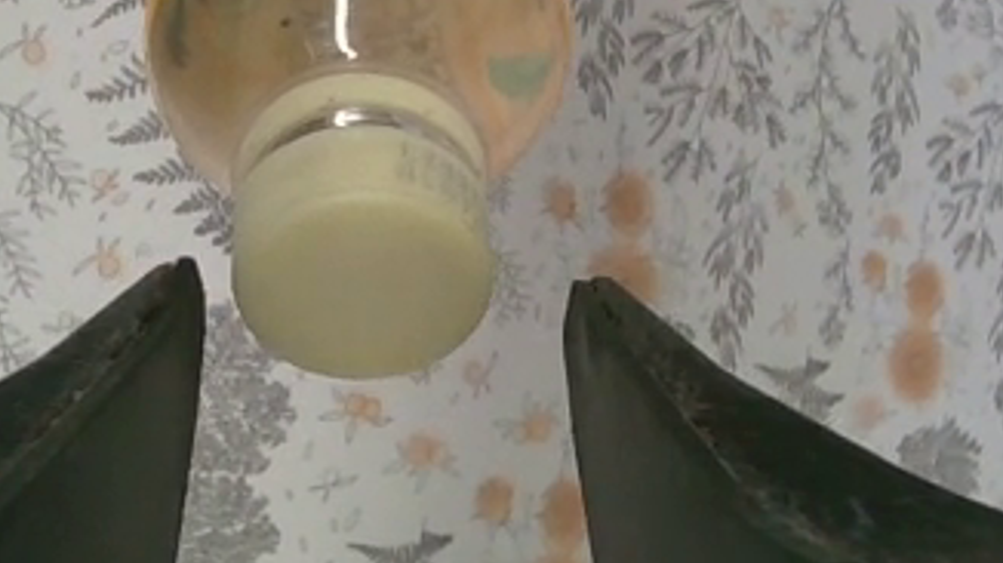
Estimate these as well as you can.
<question>Looking from the pale yellow cap located at (361, 219) in the image, is the bottle located at (361, 29) up or down?</question>
<answer>up</answer>
<question>Would a 0.5 inches gap between the fingers be wide enough for the pale yellow cap located at (361, 219)?</question>
<answer>No.</answer>
